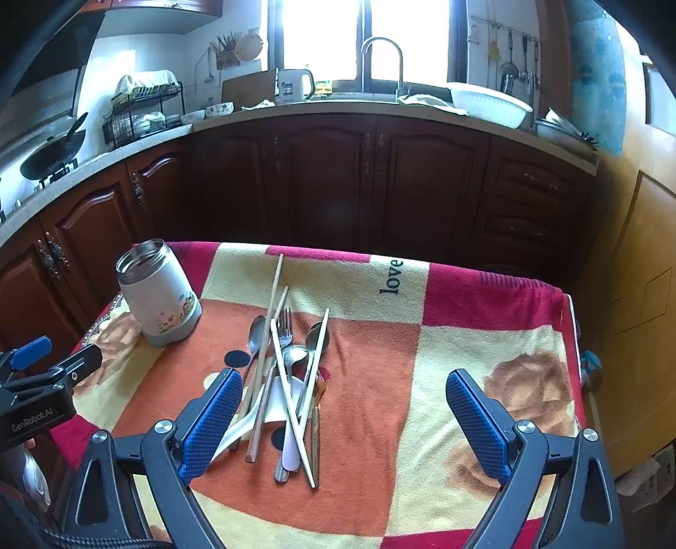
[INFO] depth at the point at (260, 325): 332 millimetres
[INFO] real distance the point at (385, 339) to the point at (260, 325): 165 millimetres
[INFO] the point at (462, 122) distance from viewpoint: 656 millimetres
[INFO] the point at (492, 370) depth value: 288 millimetres
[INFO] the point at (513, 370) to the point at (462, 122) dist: 808 millimetres
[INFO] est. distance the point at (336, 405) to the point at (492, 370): 202 millimetres
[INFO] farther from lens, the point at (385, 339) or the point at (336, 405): the point at (385, 339)
